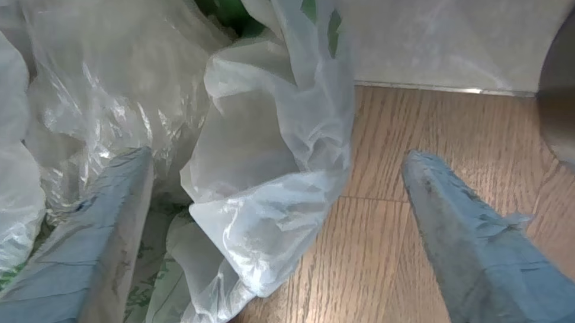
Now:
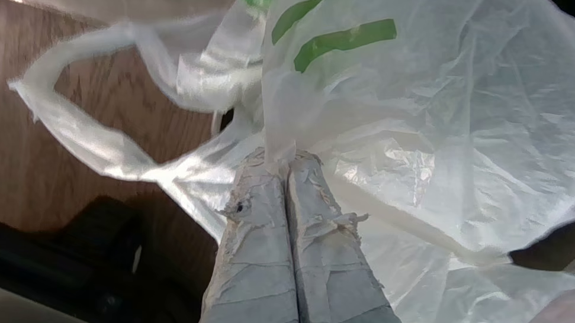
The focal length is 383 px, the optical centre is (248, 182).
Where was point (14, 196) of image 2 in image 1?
out of view
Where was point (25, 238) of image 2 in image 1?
out of view
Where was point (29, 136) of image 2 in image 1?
out of view
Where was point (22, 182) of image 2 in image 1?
out of view
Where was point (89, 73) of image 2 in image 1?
out of view
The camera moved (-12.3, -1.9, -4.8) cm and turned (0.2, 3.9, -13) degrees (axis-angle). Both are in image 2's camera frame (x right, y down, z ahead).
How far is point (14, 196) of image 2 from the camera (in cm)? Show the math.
Same point in image 1: out of view, so can't triangulate
Estimated depth ≈ 64.7 cm
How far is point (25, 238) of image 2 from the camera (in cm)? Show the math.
Same point in image 1: out of view, so can't triangulate
Estimated depth ≈ 39.5 cm
